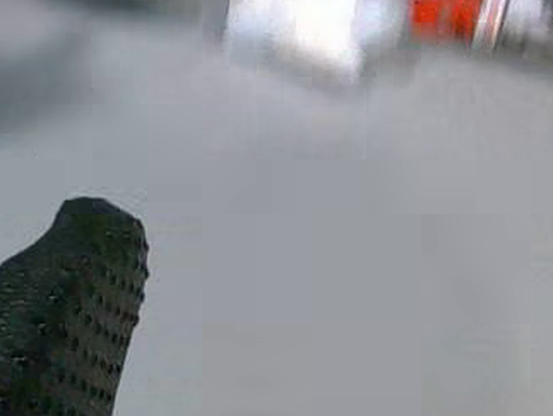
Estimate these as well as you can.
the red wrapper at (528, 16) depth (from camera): 34.7cm
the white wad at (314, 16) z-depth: 29.7cm
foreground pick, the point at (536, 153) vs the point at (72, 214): the point at (72, 214)
